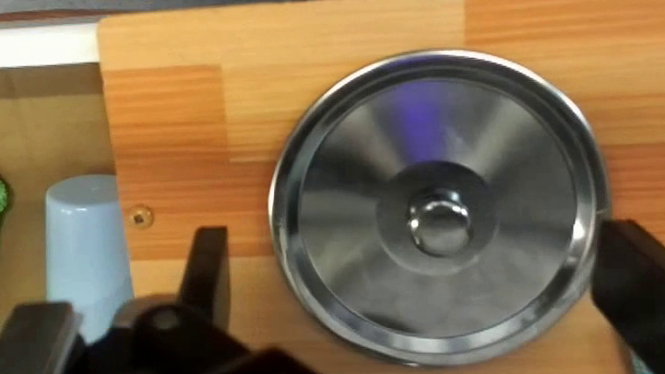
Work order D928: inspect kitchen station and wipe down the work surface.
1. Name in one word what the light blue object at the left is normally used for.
Drinking
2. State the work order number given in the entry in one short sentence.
The work order number is D928.
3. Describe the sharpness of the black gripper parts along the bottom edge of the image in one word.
Blurry
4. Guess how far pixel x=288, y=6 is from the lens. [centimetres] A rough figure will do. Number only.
19
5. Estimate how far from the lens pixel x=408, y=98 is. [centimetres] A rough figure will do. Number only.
19
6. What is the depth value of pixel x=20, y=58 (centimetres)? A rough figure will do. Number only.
21
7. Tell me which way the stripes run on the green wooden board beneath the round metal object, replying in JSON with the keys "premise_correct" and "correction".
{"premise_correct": false, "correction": "The wooden board is not green; it is in orange-brown and tan wood tones."}
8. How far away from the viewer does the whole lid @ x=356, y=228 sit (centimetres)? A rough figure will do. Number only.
21
